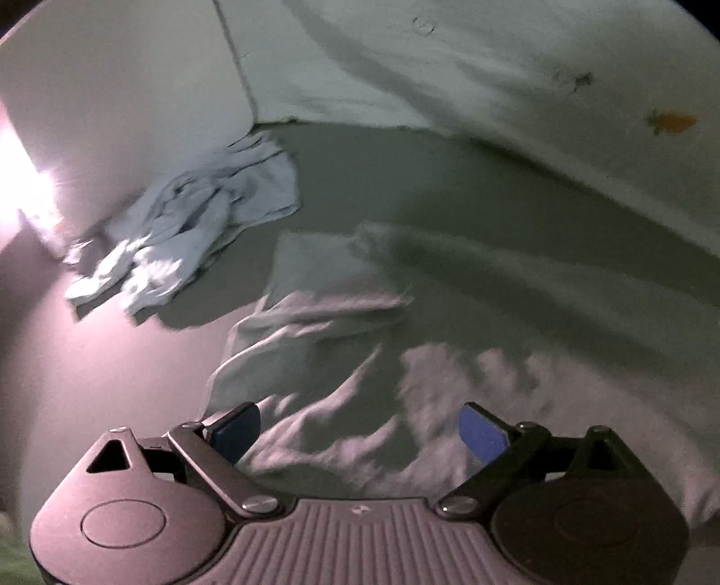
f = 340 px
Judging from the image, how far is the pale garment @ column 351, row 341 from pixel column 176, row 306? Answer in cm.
17.9

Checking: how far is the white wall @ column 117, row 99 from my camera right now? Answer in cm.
31.5

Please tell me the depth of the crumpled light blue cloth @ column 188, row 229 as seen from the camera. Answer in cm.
29.9

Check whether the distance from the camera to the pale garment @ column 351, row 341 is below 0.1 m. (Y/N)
N

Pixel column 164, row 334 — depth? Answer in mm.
273

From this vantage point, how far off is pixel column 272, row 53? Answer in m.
0.424

